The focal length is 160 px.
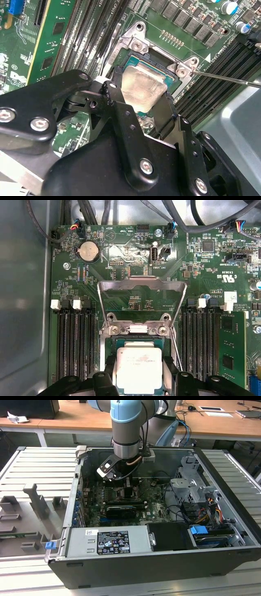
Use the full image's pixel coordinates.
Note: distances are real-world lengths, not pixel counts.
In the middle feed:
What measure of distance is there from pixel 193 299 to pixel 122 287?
0.07m

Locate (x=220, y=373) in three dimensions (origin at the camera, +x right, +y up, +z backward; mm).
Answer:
(86, -69, -151)

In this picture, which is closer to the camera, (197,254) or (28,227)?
(28,227)

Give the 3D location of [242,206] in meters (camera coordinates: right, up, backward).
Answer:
(0.129, 0.106, -0.182)

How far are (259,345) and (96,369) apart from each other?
16.5cm

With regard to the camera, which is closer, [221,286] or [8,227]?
[8,227]

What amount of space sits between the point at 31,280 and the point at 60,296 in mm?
32

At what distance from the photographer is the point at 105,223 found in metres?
0.18

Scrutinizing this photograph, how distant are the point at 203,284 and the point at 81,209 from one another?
15.6 centimetres

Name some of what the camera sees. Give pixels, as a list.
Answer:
- cpu cover [142, 284]

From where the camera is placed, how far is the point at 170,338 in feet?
0.53

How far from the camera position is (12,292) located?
11.6 cm

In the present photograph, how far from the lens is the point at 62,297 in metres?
0.17

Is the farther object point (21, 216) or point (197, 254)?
point (197, 254)

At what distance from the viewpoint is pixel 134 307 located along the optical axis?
0.538ft

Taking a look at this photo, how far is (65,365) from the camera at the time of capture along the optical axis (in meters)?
0.16

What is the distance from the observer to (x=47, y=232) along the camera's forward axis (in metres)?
0.16

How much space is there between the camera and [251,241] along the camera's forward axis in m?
0.17
